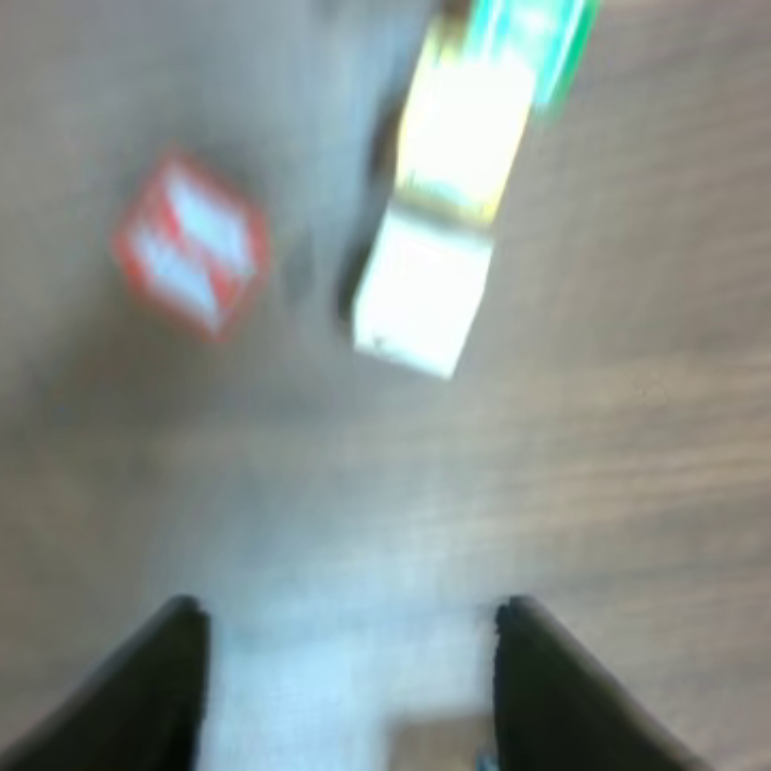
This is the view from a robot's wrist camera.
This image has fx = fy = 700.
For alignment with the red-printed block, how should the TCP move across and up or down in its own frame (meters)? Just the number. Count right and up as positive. [-0.035, +0.032]
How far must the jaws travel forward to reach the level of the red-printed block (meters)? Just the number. 0.097
